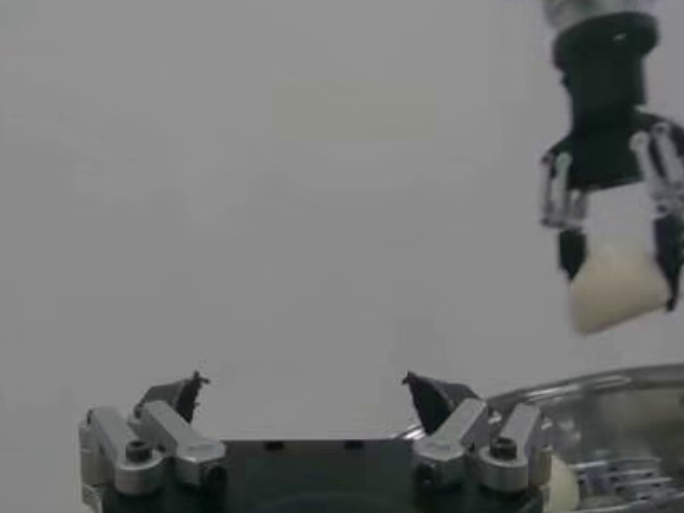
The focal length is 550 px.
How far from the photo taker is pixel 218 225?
0.646 m

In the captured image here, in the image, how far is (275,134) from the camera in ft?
2.197

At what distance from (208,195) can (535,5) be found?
0.511 m

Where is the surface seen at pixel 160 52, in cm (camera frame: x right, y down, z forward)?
(-21.8, -24.4, 63.8)

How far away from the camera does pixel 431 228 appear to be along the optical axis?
71.3 cm

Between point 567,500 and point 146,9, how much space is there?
0.655 meters

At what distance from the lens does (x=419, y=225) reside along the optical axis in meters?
0.709

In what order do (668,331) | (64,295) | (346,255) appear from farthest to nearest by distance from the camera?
1. (668,331)
2. (346,255)
3. (64,295)

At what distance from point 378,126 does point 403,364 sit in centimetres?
29.7

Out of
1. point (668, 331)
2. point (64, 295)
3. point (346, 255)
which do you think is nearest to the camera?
point (64, 295)

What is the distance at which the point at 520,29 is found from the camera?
30.16 inches

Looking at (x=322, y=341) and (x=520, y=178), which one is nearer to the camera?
(x=322, y=341)

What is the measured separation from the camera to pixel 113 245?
2.012ft

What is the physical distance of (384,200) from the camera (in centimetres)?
70.0

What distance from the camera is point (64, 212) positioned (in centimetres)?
60.1

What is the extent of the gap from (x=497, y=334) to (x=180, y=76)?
0.505 m

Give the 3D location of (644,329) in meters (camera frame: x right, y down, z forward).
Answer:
(0.401, 0.098, 0.786)

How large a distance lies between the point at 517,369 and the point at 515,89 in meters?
0.364

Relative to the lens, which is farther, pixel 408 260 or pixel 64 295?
pixel 408 260

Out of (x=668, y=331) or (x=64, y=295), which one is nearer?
(x=64, y=295)

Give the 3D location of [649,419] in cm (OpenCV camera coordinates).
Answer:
(24.6, 13.2, 47.3)

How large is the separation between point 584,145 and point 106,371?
0.523m

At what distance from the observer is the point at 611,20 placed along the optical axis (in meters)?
0.385
